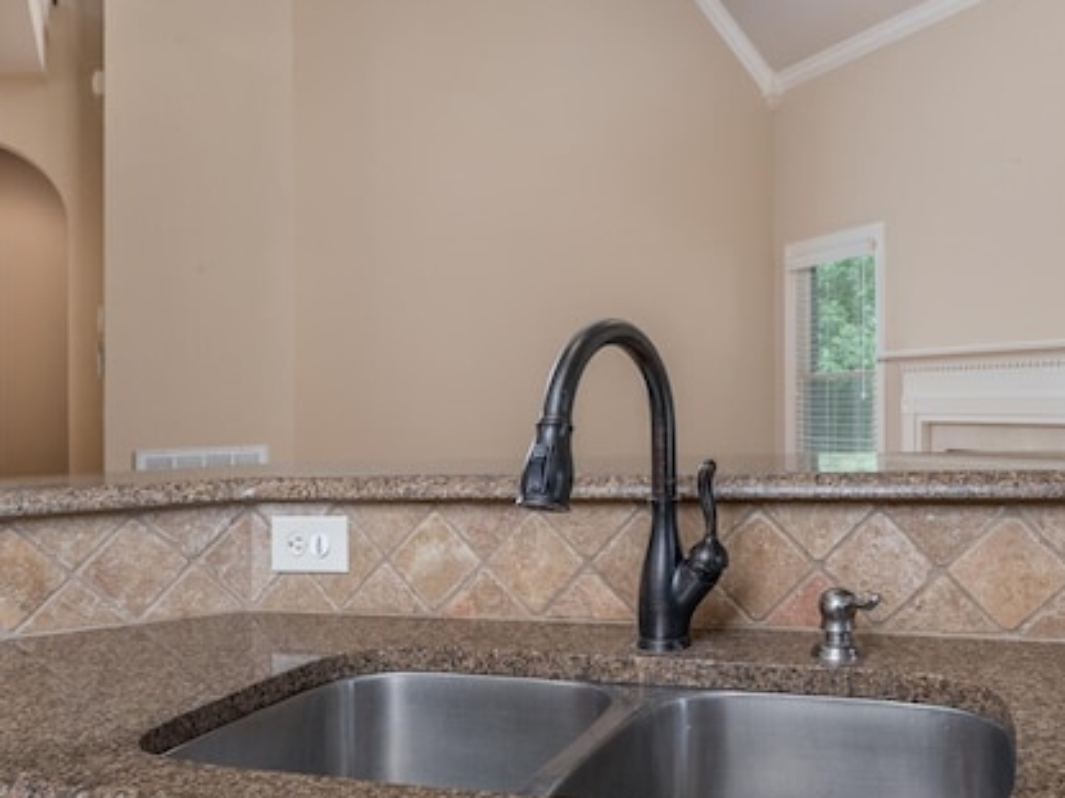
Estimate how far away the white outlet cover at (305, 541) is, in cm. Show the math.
Edge pixels: (270, 544), (349, 544)
Physical span ≈ 10.6 cm
Span in the image = 349 − 270 = 79 px
Focal length ≈ 1050 px
Depth = focal length × physical span / span in the image = 1050 × 10.6 / 79 = 140.9 cm
